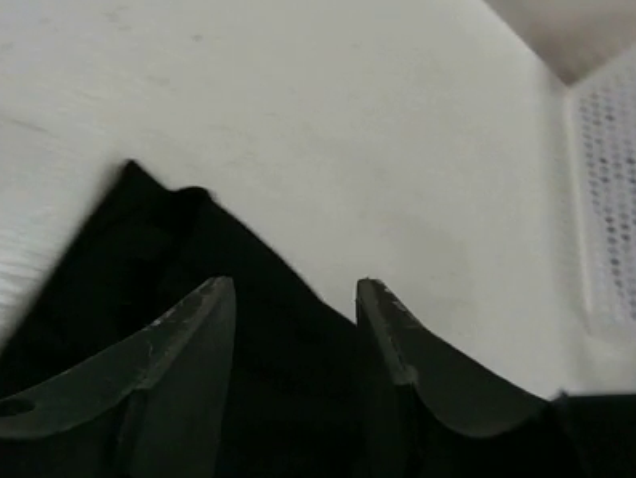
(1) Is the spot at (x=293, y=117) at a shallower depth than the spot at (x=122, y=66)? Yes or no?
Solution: No
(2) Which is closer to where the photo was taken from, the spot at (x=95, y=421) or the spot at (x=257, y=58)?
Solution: The spot at (x=95, y=421)
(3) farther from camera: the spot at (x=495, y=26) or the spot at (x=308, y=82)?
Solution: The spot at (x=495, y=26)
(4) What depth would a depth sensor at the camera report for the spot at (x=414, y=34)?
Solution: Approximately 44.6 centimetres
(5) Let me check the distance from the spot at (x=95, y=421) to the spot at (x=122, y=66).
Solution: Approximately 21.7 centimetres
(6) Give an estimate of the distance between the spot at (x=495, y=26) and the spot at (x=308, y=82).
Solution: Approximately 29.3 centimetres
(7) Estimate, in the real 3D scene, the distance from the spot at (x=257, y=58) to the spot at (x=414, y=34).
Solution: Approximately 17.2 centimetres
